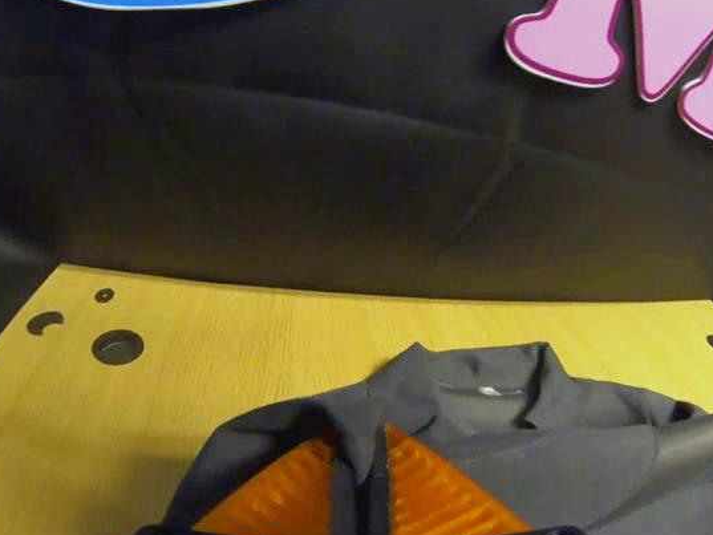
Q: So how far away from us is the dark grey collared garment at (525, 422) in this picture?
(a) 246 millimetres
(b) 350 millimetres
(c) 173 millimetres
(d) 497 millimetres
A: b
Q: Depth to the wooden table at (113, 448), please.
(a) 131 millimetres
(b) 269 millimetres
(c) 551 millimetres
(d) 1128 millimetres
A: b
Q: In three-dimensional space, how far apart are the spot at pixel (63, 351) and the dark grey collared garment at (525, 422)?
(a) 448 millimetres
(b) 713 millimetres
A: a
